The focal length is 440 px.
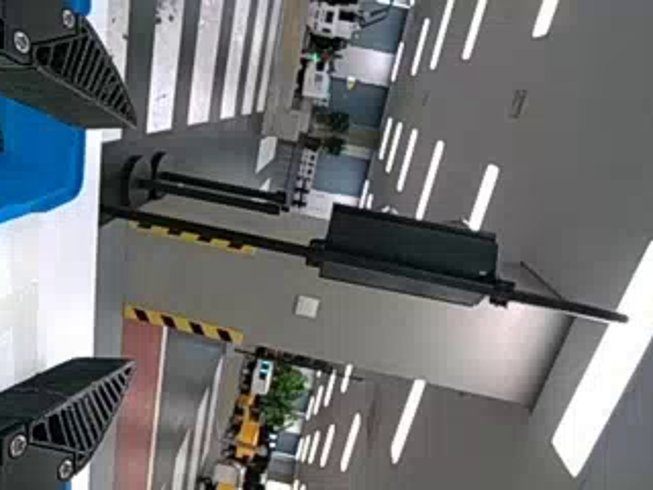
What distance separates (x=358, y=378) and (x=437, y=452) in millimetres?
4026

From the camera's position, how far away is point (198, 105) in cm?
339.9

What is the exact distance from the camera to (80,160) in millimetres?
492

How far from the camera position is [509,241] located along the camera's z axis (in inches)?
147.82

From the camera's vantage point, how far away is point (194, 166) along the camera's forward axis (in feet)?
12.083

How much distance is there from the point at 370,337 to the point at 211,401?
479.7 centimetres

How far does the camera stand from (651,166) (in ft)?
7.712

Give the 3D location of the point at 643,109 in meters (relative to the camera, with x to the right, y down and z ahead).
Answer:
(1.712, -0.738, 2.510)

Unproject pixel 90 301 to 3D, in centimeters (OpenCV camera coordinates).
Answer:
(-41.4, 9.9, 74.4)

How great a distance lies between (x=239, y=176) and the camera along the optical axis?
5733 millimetres

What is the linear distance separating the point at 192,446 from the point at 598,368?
5579 mm

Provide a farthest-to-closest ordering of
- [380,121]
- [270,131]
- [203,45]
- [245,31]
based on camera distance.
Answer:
[380,121]
[270,131]
[245,31]
[203,45]

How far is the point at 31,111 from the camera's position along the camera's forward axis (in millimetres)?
457

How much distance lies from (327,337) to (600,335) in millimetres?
1482

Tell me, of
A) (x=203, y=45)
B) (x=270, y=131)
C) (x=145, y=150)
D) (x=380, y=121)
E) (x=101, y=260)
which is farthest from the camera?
(x=380, y=121)

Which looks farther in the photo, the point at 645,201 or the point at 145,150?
the point at 145,150

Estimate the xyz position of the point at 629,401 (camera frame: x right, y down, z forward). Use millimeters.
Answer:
(1376, 713, 2113)

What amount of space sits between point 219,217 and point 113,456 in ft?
6.586

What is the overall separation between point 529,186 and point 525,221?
29.0 centimetres

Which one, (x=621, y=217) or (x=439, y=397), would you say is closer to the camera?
(x=621, y=217)

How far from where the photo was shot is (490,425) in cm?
334.2

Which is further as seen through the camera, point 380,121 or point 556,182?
point 380,121

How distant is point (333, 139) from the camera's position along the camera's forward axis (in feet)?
38.366
